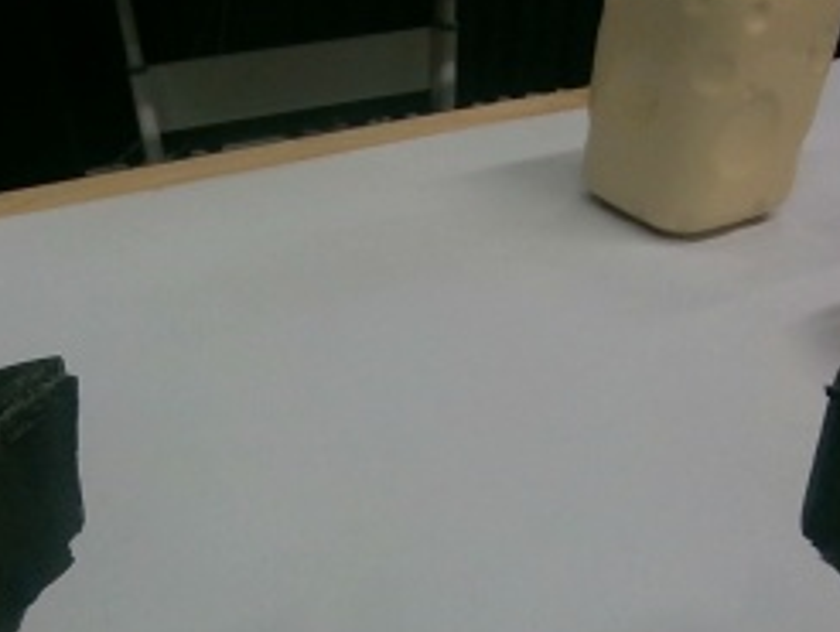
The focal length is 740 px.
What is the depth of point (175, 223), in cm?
39.0
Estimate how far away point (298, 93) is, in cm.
178.4
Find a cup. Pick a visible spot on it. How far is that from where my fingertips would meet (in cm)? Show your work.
Where the fingertips would meet: pixel (435, 412), depth ≈ 11.4 cm
Cup: pixel (722, 25), depth ≈ 29.7 cm
Ahead = object depth - fingertip depth = 29.7 - 11.4 = 18.3 cm
Right of the fingertips ≈ 13.1 cm
Down from the fingertips ≈ -14.4 cm
Distance = sqrt(ahead^2 + right^2 + down^2) = sqrt(18.3^2 + 13.1^2 + (-14.4)^2) = 26.7 cm
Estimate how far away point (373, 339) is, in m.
0.295
